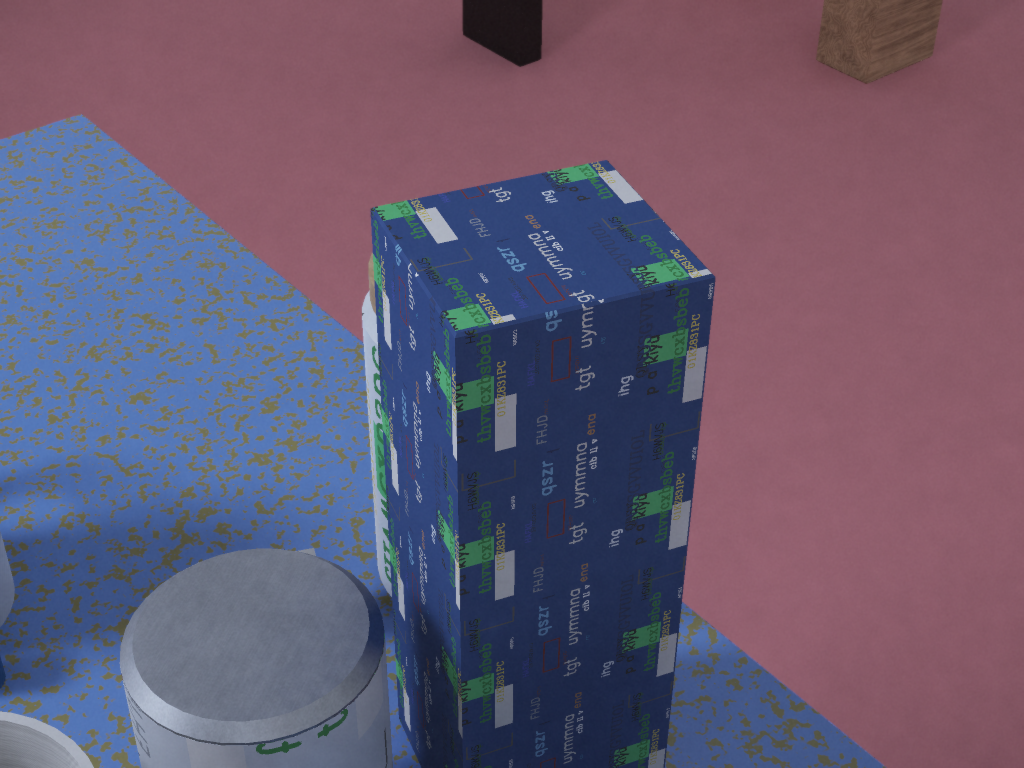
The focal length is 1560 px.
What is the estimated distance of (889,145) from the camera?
104.99 inches

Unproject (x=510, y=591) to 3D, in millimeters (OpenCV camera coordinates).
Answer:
(0, 58, 438)

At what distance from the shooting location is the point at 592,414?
0.41m

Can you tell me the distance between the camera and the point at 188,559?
2.025 ft

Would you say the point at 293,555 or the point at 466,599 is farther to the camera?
the point at 293,555

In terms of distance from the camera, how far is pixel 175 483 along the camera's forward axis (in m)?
0.65

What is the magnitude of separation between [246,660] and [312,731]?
0.094 ft

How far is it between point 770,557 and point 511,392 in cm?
151.5

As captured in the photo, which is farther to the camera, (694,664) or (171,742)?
(694,664)

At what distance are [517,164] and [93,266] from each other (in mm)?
1862

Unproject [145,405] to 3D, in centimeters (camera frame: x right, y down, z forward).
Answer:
(-16.3, 1.0, 69.5)

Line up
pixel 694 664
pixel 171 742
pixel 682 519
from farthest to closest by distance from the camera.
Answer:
pixel 694 664 > pixel 682 519 > pixel 171 742

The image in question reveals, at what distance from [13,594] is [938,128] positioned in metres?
2.37

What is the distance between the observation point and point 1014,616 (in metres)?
1.79

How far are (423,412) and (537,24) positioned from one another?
8.308 feet

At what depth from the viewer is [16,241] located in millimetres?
801

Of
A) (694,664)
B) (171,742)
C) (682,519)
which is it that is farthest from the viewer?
(694,664)

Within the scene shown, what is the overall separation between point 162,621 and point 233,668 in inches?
1.12

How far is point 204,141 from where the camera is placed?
2661 millimetres

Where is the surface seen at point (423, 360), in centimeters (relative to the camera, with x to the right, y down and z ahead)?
(-2.3, -0.6, 40.9)

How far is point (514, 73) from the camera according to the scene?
9.425 feet

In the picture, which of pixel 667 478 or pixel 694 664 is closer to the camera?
pixel 667 478

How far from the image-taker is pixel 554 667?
46.5 centimetres
